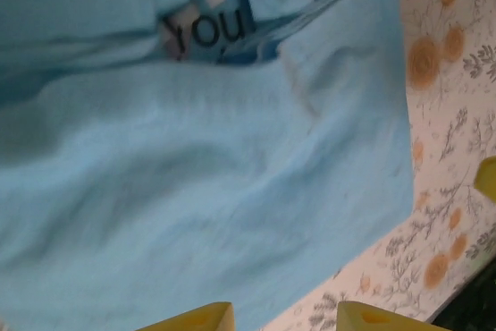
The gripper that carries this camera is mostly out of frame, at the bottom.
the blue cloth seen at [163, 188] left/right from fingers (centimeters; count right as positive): -5.4
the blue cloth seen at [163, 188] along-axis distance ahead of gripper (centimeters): 7.0
